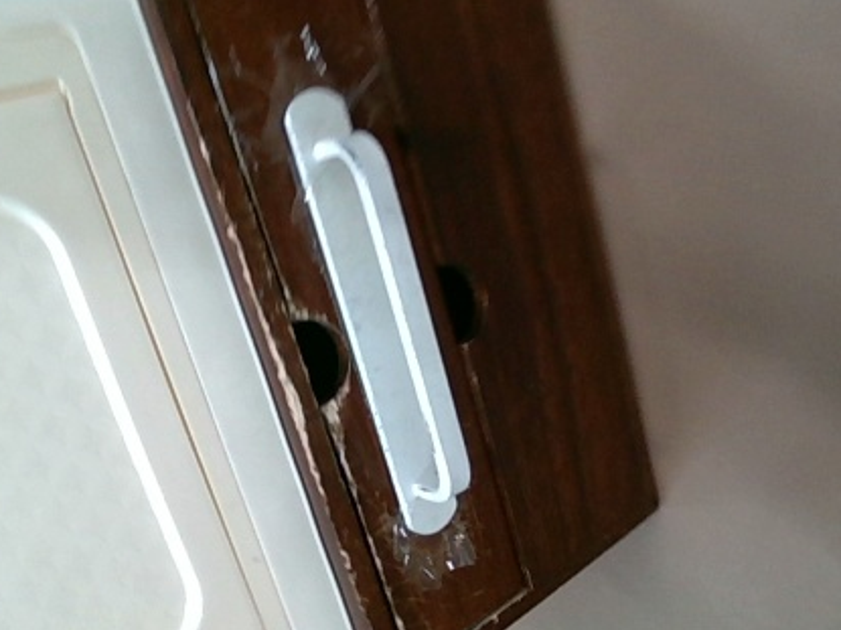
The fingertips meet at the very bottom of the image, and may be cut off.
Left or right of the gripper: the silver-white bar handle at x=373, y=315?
right
